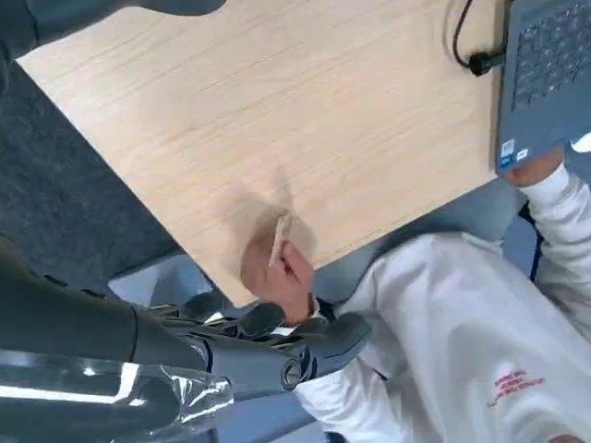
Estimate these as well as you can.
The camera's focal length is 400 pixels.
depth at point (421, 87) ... 48.4 cm
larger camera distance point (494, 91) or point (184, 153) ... Point (494, 91)
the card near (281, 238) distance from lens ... 51.6 cm
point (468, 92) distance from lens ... 51.6 cm
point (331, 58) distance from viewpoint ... 41.5 cm
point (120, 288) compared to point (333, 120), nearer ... Point (333, 120)
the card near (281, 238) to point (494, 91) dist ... 33.2 cm
